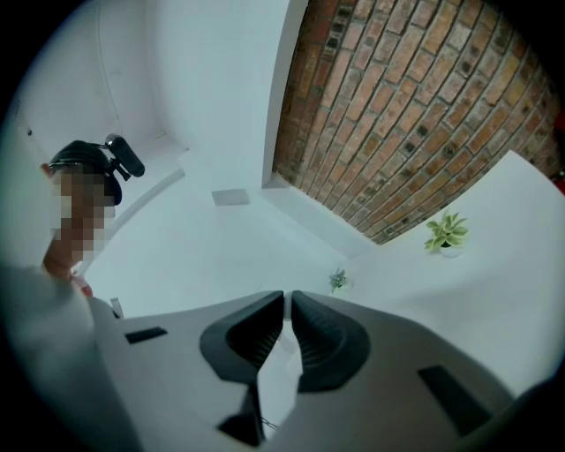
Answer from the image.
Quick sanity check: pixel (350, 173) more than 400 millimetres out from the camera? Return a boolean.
True
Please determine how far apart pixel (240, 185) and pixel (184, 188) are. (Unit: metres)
Around 0.519 metres, point to point.
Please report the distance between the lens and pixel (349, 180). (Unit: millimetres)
About 577 millimetres from the camera.
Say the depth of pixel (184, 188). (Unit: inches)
33.9 inches, roughly.
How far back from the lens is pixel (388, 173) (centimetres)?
44.4 centimetres from the camera.
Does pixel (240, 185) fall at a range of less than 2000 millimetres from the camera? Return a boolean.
True
